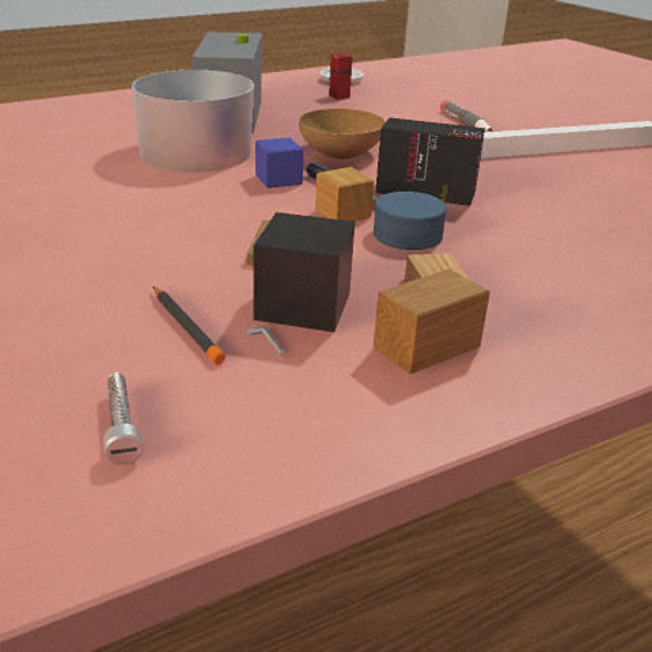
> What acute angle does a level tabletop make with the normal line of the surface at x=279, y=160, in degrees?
0
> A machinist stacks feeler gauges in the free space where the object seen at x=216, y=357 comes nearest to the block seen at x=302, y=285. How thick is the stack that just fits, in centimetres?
3.8
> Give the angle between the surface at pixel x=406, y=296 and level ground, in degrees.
0
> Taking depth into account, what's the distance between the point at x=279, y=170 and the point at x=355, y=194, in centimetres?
9.6
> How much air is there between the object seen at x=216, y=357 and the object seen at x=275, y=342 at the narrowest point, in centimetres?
2.7
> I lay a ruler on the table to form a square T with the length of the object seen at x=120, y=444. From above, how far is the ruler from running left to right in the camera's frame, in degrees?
18
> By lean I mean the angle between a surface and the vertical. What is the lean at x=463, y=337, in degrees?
0
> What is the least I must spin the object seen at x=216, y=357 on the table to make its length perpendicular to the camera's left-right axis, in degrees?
35
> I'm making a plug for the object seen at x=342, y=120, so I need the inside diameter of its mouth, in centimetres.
8.3
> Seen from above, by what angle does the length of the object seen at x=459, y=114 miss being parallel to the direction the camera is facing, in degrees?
24
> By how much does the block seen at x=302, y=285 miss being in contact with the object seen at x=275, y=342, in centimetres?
0.8
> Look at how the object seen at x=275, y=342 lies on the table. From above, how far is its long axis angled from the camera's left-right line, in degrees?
64
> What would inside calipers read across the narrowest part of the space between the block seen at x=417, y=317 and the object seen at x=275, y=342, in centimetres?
5.5
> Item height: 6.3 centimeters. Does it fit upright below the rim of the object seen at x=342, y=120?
no
